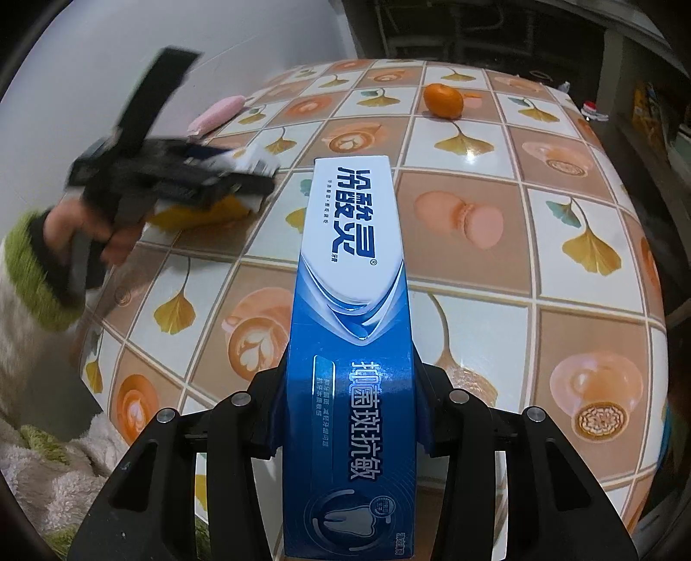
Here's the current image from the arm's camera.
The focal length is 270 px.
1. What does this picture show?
A black gripper holds a blue and white box with Chinese writing above a table with a checked pattern of leaves and food, while a hand at the left holds another black gripper by a yellow and white item.
2. what depth is the spot at x=257, y=462 at
Somewhere near 117 millimeters.
3. Which is at less depth: the table at x=561, y=258 or the tangerine at x=443, y=101?
The table, it seems.
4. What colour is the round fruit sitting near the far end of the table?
Orange
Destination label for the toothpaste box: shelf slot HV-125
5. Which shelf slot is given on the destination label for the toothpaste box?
The label gives shelf slot HV-125.
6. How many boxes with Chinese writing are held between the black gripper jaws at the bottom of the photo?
There is one box between the jaws.
